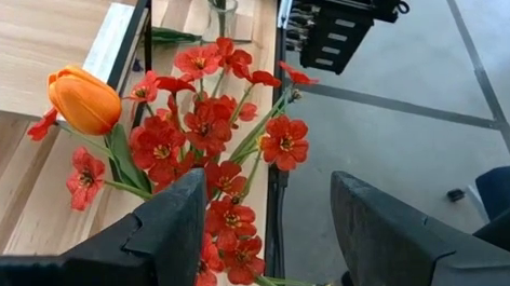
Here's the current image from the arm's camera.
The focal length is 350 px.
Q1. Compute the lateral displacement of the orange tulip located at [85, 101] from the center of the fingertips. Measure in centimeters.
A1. 9.7 cm to the left

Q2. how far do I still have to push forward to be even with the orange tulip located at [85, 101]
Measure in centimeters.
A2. 9.1 cm

